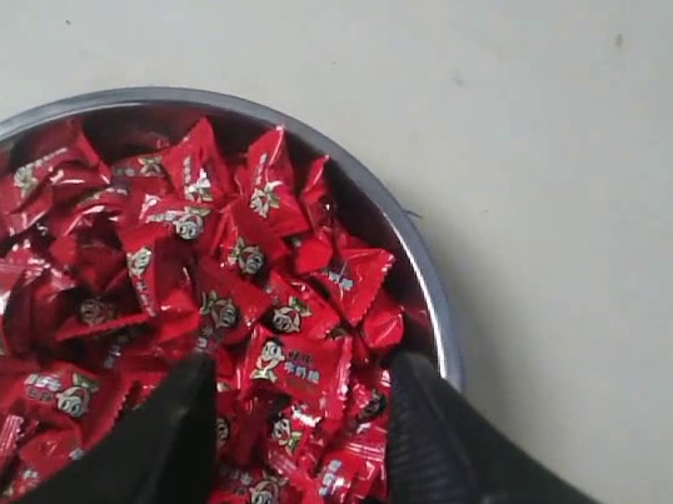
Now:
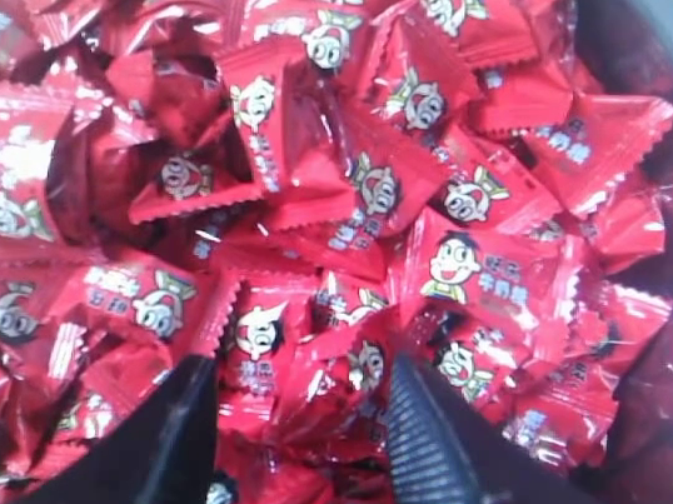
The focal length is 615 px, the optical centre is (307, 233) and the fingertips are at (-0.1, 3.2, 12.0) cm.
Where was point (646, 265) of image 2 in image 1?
[392, 352]
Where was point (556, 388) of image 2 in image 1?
[348, 442]
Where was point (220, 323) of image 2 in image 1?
[117, 409]
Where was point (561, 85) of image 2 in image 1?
[326, 244]
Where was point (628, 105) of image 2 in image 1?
[367, 254]
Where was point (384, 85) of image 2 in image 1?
[224, 248]
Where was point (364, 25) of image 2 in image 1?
[213, 213]
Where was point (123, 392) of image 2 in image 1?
[48, 465]
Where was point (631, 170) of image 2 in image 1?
[376, 294]
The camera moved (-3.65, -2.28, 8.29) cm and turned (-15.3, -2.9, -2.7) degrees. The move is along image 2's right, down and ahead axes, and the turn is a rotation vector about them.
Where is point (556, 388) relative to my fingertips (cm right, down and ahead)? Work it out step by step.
Match in image 1: (348, 442)
Lens distortion: small
Without the rotation = (348, 442) rotated by (15.3, 2.9, 2.7) degrees = (371, 273)
Shift in x = 371 - 556 = -185 px
Pixels from centre = 371 - 307 = 64 px
Depth = (focal length × move right - pixels from centre × move ahead) / shift = (615 × (-3.65) - 64 × 8.29) / (-185) = (-2244.75 - 530.56) / (-185) = -2775.31 / (-185) = 15.0 cm
Right of the camera = (x - centre x) × depth / focal length = (556 - 307) × 15.0 / 615 = 6.1 cm
Down from the camera = (y - centre y) × depth / focal length = (388 - 233) × 15.0 / 615 = 3.8 cm
From the fingertips = (right, down, depth) - fingertips = (6.1, 3.8, 15.0) - (-0.1, 3.2, 12.0) = (6.2, 0.6, 3.0) cm
Between the fingers? no
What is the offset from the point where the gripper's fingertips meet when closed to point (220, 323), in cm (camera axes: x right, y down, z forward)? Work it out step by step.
Match in image 1: (117, 409)
Lens distortion: small
Without the rotation = (117, 409) rotated by (15.3, 2.9, 2.7) degrees = (153, 231)
Shift in y = 231 - 323 = -92 px
Pixels from centre = 231 - 233 = -2 px
Depth = (focal length × move down - pixels from centre × move ahead) / shift = (615 × (-2.28) - (-2) × 8.29) / (-92) = (-1402.2 - (-16.58)) / (-92) = -1385.62 / (-92) = 15.1 cm
Right of the camera = (x - centre x) × depth / focal length = (220 - 307) × 15.1 / 615 = -2.1 cm
Down from the camera = (y - centre y) × depth / focal length = (323 - 233) × 15.1 / 615 = 2.2 cm
From the fingertips = (right, down, depth) - fingertips = (-2.1, 2.2, 15.1) - (-0.1, 3.2, 12.0) = (-2.0, -1.0, 3.1) cm
Between the fingers? no
